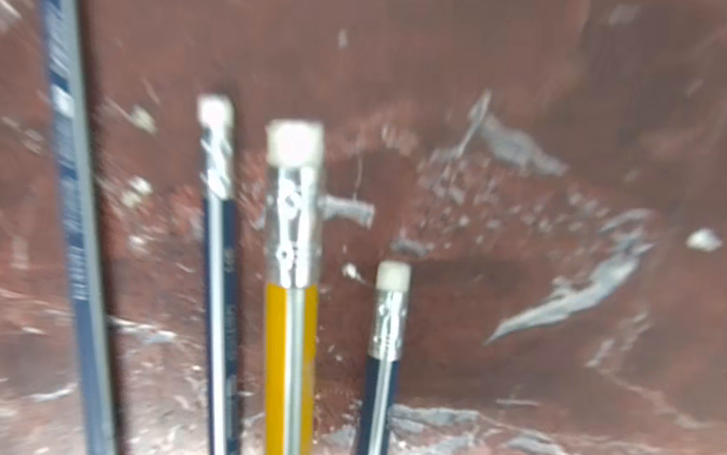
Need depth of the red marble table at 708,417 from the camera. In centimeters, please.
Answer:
about 14 cm
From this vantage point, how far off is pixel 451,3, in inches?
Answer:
about 5 in
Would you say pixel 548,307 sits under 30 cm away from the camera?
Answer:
yes
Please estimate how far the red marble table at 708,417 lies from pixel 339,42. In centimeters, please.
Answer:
about 11 cm
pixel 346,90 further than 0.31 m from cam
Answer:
no
